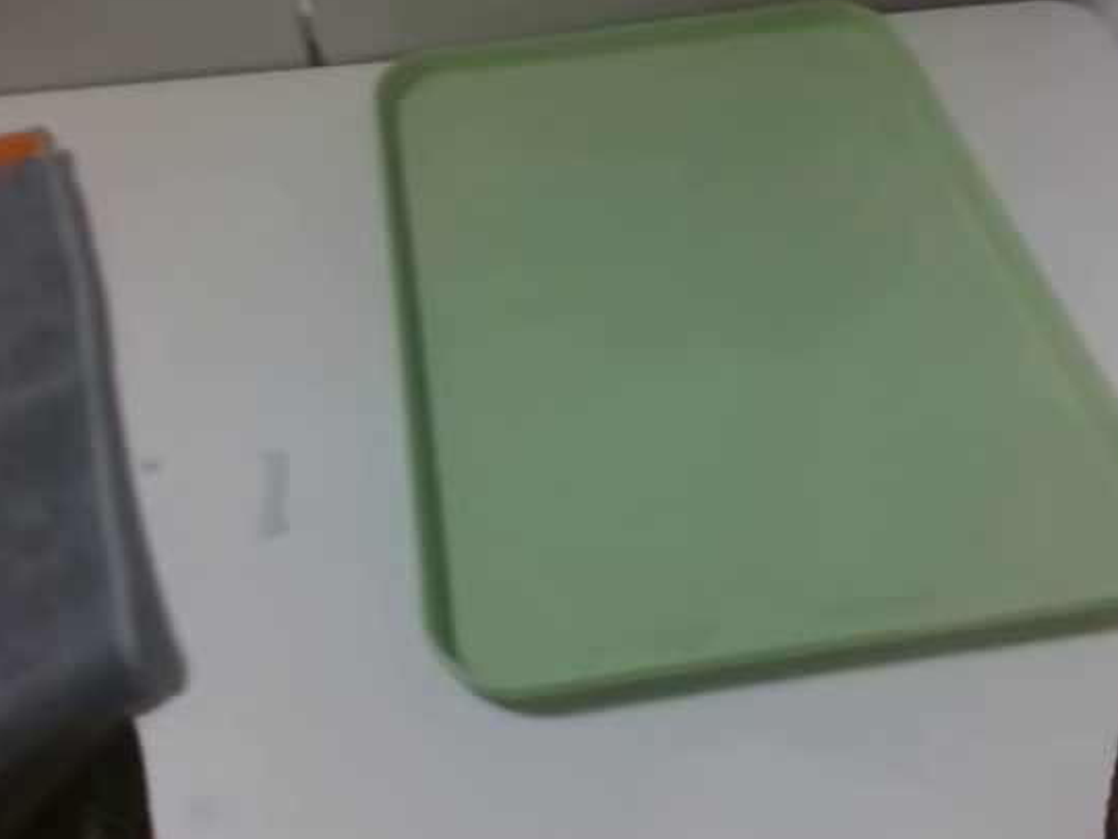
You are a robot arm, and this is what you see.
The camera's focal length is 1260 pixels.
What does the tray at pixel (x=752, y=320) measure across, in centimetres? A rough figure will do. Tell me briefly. Measured across, the tray at pixel (x=752, y=320) comes to 25 cm.
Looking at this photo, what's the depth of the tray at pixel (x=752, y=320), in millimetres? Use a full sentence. Seen from the camera, the tray at pixel (x=752, y=320) lies at a depth of 503 mm.
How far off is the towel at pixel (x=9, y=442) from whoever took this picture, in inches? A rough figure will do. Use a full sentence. The distance from the camera to the towel at pixel (x=9, y=442) is 18 in.
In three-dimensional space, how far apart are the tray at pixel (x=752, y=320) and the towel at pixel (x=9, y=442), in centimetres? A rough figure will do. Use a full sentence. Measured in 3D, the distance from the tray at pixel (x=752, y=320) to the towel at pixel (x=9, y=442) is 29 cm.
